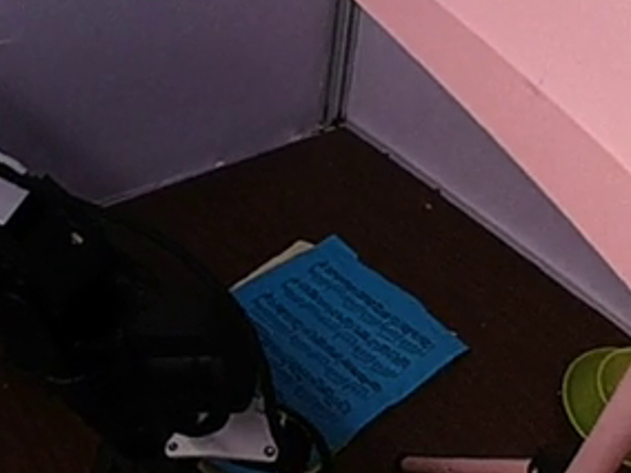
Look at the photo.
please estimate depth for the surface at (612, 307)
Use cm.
82.0 cm.
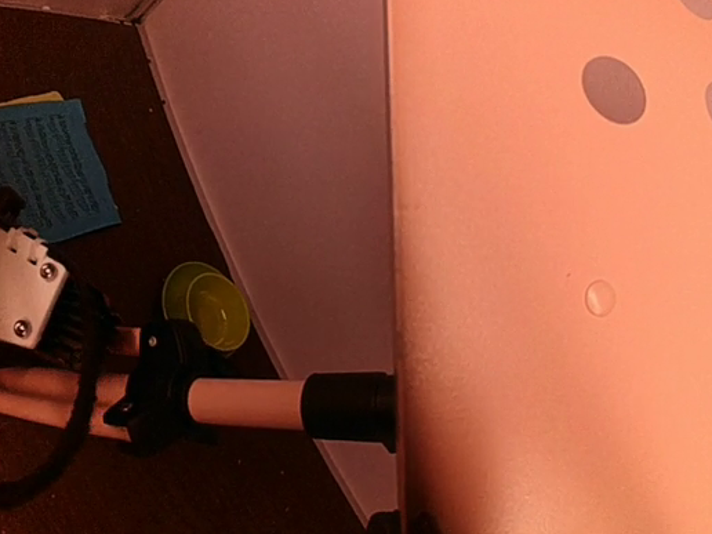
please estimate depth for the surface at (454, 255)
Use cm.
10.0 cm.
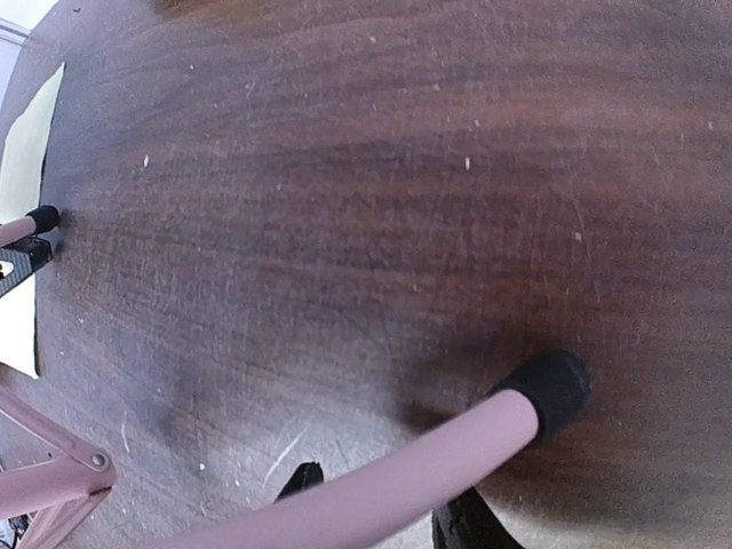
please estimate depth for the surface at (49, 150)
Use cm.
24.5 cm.
